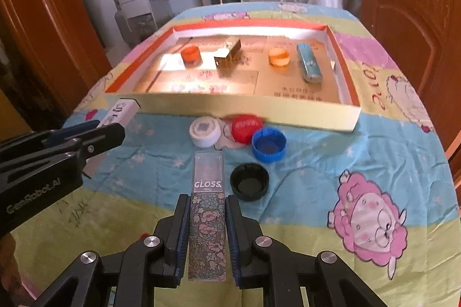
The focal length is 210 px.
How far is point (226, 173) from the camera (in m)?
0.18
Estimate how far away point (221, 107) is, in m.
0.21
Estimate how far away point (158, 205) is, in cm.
17.1
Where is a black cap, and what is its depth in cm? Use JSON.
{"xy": [248, 179], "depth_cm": 16.5}
